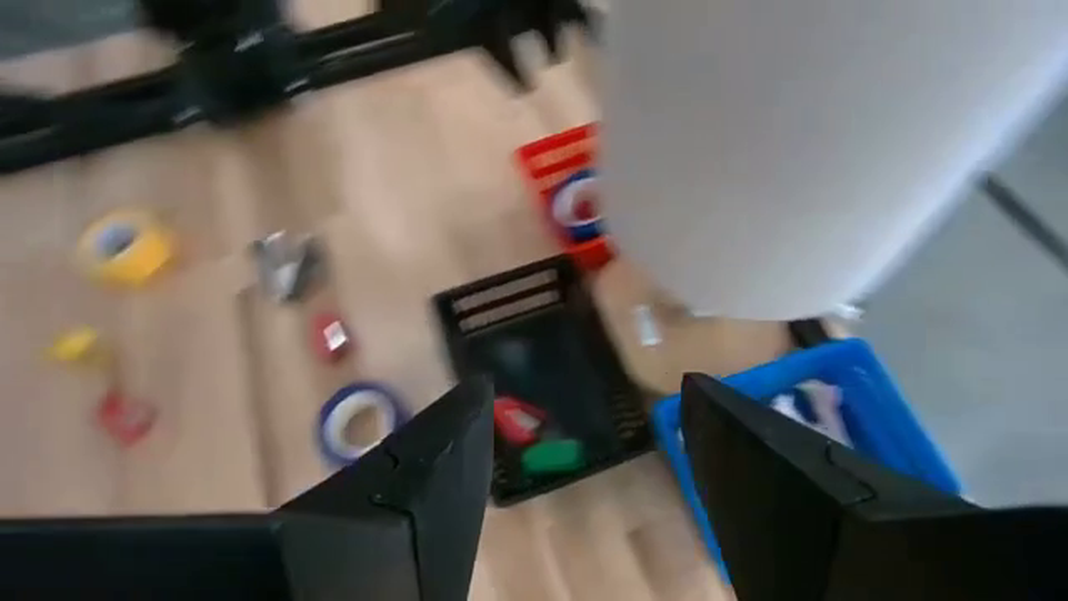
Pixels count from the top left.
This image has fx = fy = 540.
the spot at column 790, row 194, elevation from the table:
10.0 in.
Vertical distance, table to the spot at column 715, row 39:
11.7 in.
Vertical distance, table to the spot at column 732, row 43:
11.8 in.
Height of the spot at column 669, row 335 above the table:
1.3 in.
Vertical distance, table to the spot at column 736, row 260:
8.4 in.
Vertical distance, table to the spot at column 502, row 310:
0.8 in.
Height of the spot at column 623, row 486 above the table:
0.0 in.
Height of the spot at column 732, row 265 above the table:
8.2 in.
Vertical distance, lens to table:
15.4 in.
